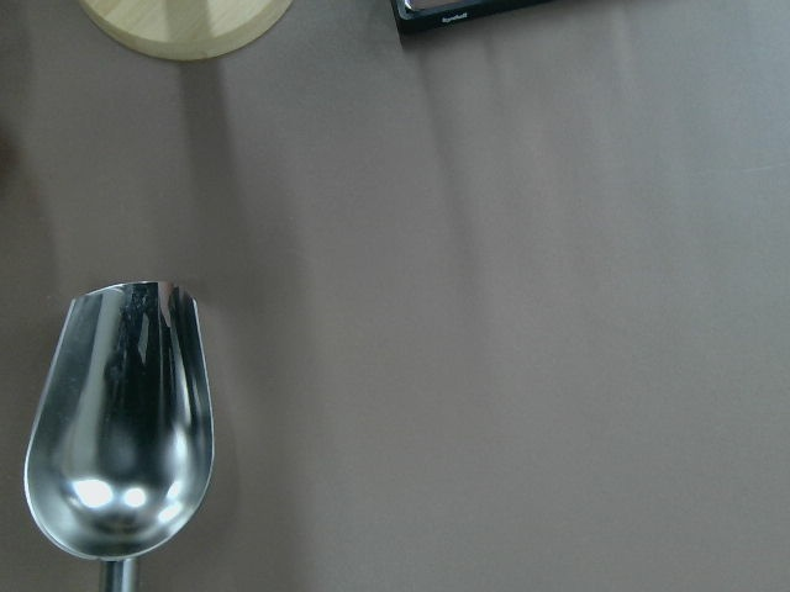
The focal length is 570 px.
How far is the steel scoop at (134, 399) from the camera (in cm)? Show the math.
Actual size ≈ 14.6 cm
Edges: (95, 558), (163, 283)
Size in the image = √((163 − 95)² + (558 − 283)²) = 283 px
Distance = focal length × actual size / size in the image = 570 × 14.6 / 283 = 29.4 cm
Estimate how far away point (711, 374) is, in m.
0.345
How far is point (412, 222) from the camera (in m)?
0.345
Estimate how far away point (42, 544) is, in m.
0.330
